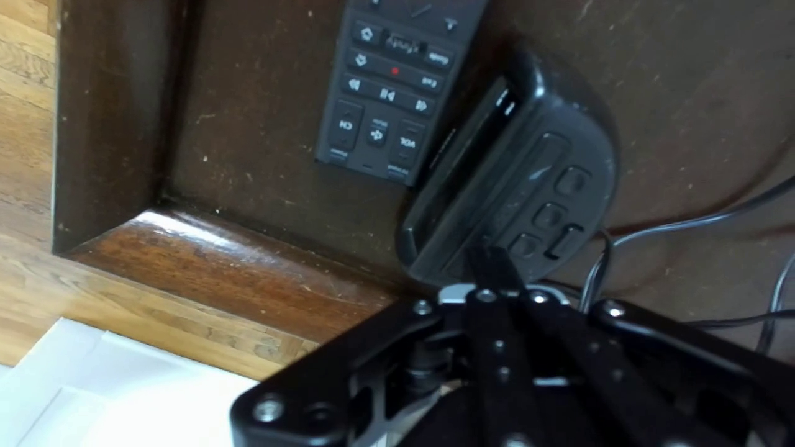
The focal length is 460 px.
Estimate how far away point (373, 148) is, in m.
0.18
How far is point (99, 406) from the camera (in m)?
1.18
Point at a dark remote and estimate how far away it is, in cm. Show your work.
Pixel: (404, 39)
Edge pixels: (335, 61), (449, 93)
Size in pixels = sqrt((449 - 335)**2 + (93 - 61)**2) = 118 px
Real size ~ 4.2 cm
Depth = focal length * real size / size in pixels = 460 * 4.2 / 118 = 16.4 cm
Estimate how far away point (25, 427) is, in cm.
108.0
